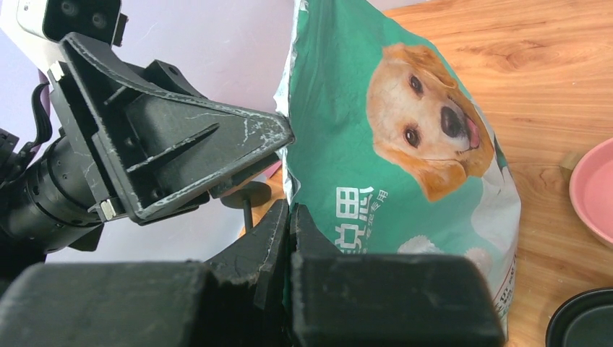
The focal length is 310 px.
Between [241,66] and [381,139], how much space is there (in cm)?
59.7

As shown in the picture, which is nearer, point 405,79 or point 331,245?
point 331,245

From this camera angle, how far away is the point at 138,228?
0.634 m

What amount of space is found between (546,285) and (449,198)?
0.766ft

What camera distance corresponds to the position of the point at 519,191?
0.389m

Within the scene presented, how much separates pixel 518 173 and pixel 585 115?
0.100 m

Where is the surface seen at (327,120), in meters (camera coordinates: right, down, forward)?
(0.013, -0.028, 0.170)

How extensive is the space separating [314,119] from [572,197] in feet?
1.012

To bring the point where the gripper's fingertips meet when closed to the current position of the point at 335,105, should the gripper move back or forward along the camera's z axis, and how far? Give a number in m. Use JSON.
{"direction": "forward", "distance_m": 0.025}

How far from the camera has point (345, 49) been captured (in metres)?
0.184

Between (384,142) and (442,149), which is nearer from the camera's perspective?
(384,142)

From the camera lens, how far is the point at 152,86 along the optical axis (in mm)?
157

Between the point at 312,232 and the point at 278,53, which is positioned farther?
the point at 278,53

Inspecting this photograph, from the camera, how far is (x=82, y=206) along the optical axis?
184 mm

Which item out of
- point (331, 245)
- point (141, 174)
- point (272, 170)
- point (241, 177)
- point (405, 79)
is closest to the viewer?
point (331, 245)

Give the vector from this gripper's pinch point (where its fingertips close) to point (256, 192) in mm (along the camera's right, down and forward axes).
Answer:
(-93, 26, 502)

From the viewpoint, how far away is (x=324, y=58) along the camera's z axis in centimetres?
17.2

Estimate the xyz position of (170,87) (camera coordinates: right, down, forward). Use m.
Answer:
(-0.082, -0.052, 0.191)

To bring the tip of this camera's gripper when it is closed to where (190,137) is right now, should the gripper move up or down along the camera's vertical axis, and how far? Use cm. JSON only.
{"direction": "up", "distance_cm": 3.5}

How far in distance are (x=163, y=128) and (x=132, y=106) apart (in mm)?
22

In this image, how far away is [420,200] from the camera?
191 mm

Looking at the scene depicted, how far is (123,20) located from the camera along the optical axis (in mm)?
210

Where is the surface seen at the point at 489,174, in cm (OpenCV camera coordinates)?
(14.7, 0.2, 24.4)

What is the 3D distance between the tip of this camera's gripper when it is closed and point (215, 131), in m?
0.053

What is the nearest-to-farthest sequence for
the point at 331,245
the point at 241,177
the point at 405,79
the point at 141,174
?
the point at 331,245, the point at 141,174, the point at 241,177, the point at 405,79

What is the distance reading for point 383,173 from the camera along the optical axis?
0.177 m

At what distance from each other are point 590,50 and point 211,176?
0.516 metres
